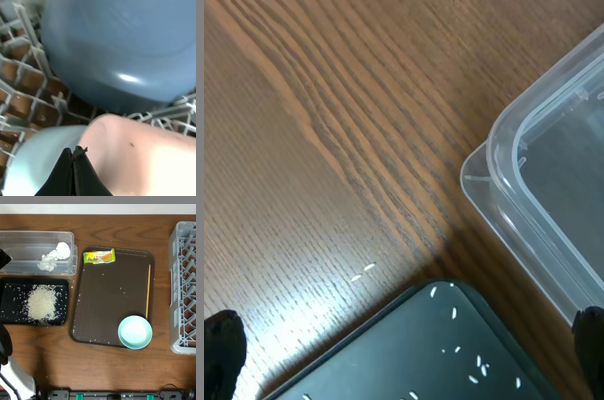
nearest pick (the surface at [80, 171], the pale blue bowl near [35, 163]):
surface at [80, 171]
estimated 3D distance, the dark blue plate near [130, 49] to the pale blue bowl near [35, 163] (cm):
13
the surface at [178, 35] camera distance (cm):
17
